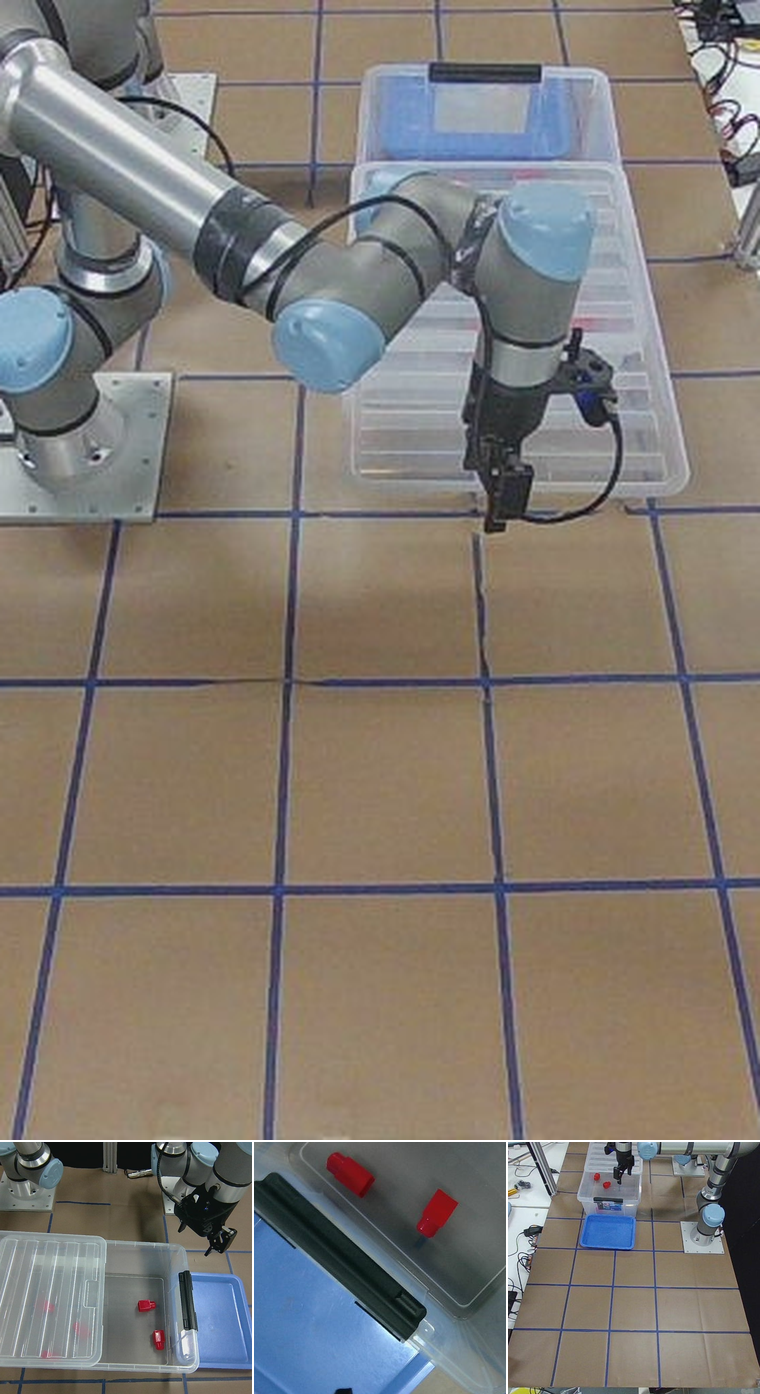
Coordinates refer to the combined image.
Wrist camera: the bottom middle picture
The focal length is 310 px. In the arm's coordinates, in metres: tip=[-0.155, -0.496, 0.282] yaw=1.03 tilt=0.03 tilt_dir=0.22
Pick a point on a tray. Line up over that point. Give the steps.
Tray: pixel (289, 1318)
Spot straight below the gripper: (431, 1296)
Gap right in the image ≈ -0.199 m
Gap up in the image ≈ -0.031 m
Image right, in the arm's axes = (cos(yaw), sin(yaw)) = (cos(1.03), sin(1.03)) = (0.515, 0.857)
Image up, in the arm's axes = (-sin(yaw), cos(yaw)) = (-0.857, 0.515)
Move = gap right × image right + gap up × image up = -0.199 × (0.515, 0.857) + (-0.031) × (-0.857, 0.515) = (-0.076, -0.187) m
Goal = tip + move = (-0.155, -0.496) + (-0.076, -0.187) = (-0.231, -0.683) m
Length of the move = √((-0.076)² + (-0.187)²) = 0.202 m
Lined up to begin with (within 0.02 m)? 0.202 ≥ 0.02, so no
